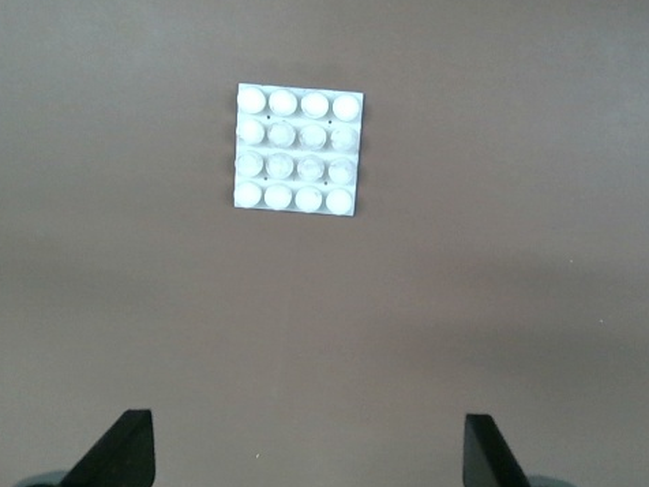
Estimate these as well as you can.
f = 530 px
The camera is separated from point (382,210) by 0.56 meters.
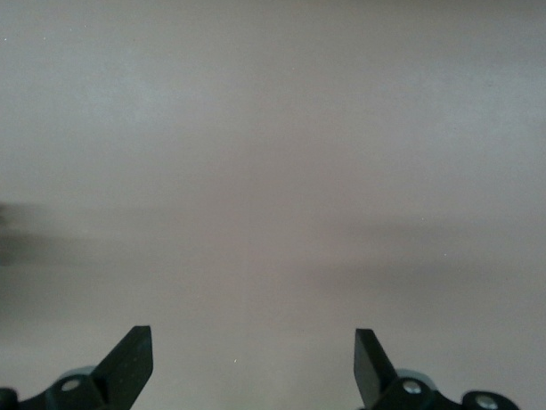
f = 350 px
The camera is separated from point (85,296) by 0.61 meters.
